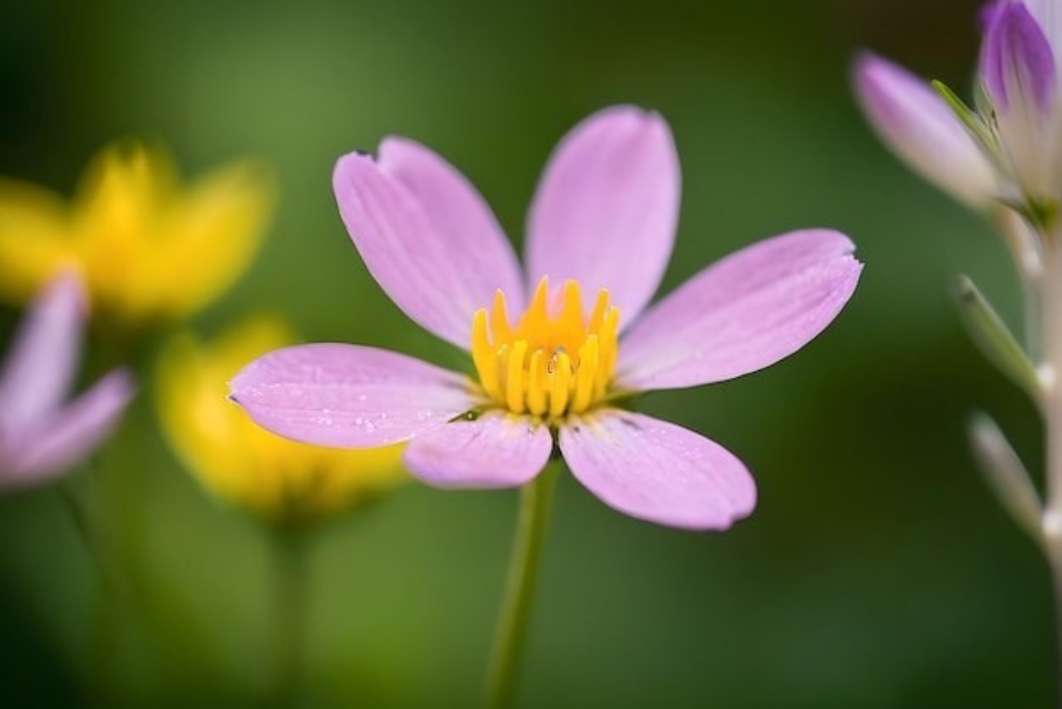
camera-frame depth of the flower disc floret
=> 6.9 in
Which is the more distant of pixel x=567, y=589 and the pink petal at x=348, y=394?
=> pixel x=567, y=589
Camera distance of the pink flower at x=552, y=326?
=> 7.0 in
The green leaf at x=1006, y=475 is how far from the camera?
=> 6.5 in
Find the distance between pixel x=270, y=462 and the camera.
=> 7.8 in
